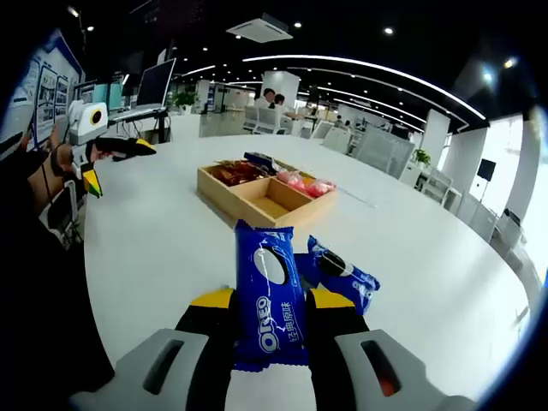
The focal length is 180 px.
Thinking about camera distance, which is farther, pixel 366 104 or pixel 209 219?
pixel 366 104

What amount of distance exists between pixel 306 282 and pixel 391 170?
1166mm

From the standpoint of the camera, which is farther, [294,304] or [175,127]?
[175,127]

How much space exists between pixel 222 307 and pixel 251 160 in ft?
1.101

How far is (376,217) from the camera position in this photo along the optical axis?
0.383 m

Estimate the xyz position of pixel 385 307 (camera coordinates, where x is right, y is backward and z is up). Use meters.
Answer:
(0.150, -0.177, -0.131)

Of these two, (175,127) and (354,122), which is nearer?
(175,127)

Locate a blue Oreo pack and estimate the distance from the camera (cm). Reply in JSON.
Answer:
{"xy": [269, 295], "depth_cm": 9.1}

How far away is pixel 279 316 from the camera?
0.271 ft

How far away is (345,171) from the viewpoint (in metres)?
0.666

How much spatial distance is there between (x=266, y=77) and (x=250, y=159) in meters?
5.997

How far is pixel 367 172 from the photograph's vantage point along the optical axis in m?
0.758

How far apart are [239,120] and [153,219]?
5.396m

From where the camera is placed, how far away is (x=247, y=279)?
101 millimetres

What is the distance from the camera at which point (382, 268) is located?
0.794ft

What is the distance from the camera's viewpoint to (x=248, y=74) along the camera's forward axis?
476.0cm

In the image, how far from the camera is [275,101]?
9.666 ft

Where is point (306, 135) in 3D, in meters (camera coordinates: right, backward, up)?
(0.707, -3.512, 1.529)

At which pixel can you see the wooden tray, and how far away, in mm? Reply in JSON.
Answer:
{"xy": [267, 204], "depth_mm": 335}
